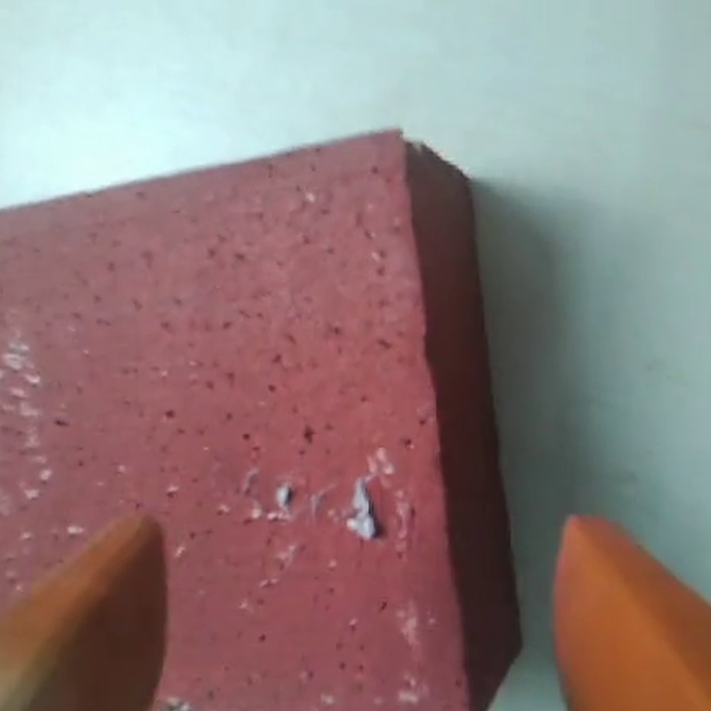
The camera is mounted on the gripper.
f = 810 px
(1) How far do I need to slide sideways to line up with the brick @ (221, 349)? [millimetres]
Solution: Roughly 31mm to the left.
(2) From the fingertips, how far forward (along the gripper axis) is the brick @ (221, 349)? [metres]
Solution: Around 0.061m to go.
